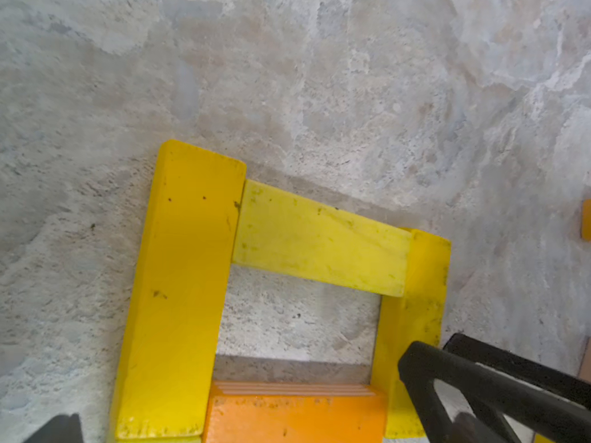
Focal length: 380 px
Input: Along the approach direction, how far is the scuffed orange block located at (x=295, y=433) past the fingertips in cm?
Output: 3.1 cm
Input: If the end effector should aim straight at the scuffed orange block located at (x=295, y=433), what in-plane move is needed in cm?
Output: right by 1.2 cm / down by 4.8 cm
